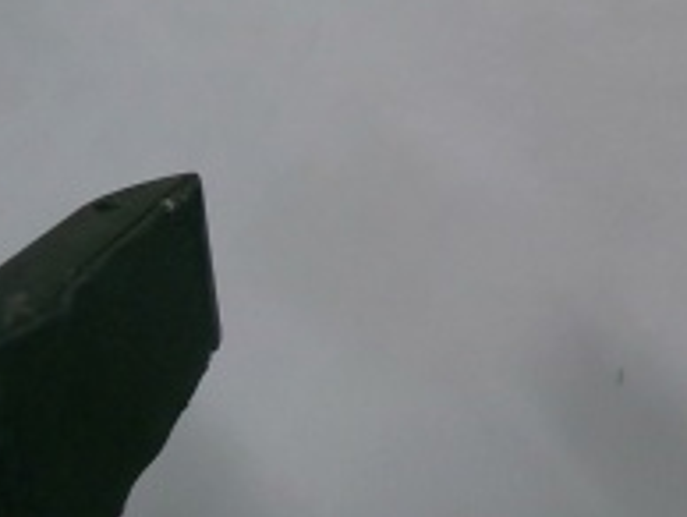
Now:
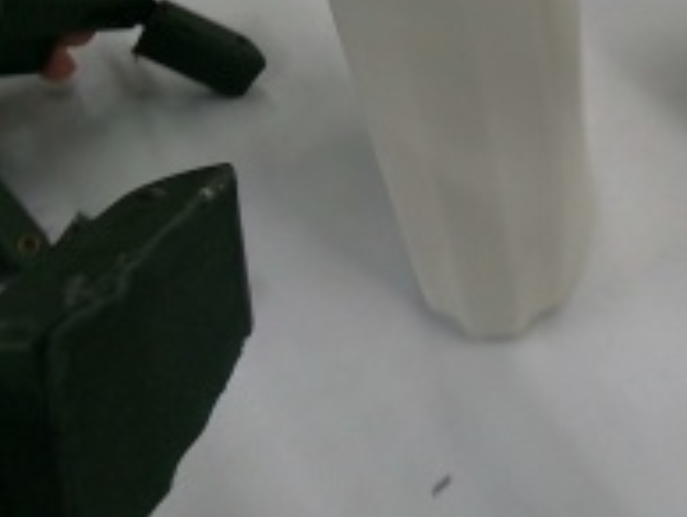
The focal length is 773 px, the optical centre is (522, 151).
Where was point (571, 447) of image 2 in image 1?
out of view
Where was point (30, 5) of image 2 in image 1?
out of view
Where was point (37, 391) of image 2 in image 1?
on the gripper
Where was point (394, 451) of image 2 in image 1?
out of view
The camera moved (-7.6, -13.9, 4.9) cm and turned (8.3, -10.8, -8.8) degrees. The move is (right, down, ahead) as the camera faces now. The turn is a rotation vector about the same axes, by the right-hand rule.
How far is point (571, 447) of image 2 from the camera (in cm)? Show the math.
In image 1: out of view, so can't triangulate
Depth by eye ≈ 20.1 cm
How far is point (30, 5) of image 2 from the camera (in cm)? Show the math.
In image 1: out of view, so can't triangulate
Depth by eye ≈ 22.9 cm
